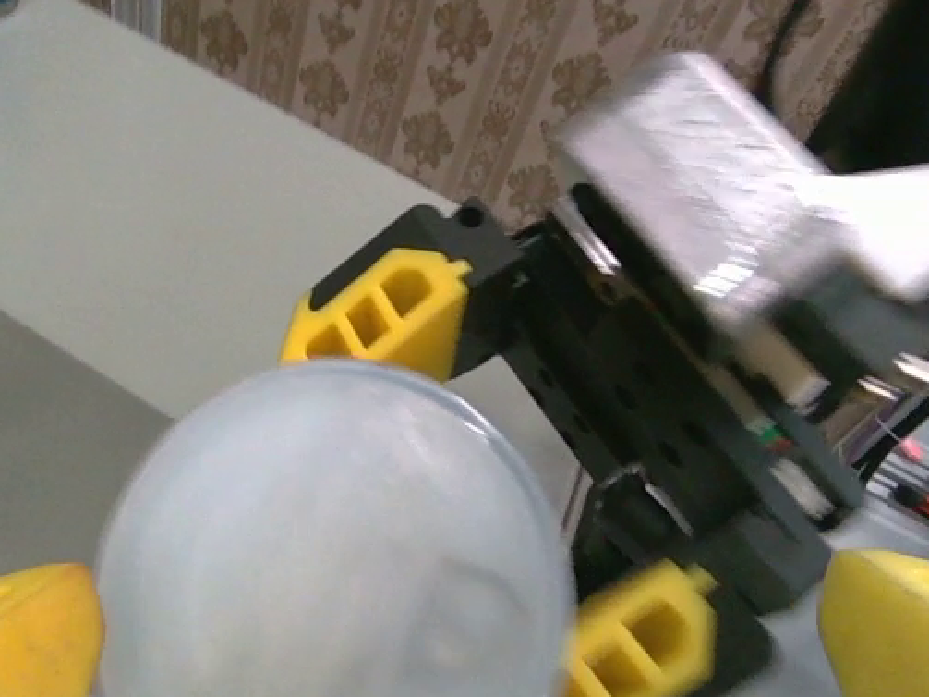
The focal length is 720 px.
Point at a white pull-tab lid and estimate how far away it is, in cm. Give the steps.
Position in the image: (335, 574)
Opposite edges: (98, 566), (567, 566)
Span in the image = 567 - 98 = 469 px
True span ≈ 7.1 cm
Depth = focal length × true span / span in the image = 720 × 7.1 / 469 = 10.9 cm
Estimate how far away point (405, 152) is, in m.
0.868
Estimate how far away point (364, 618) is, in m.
0.106
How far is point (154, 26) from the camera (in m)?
0.894
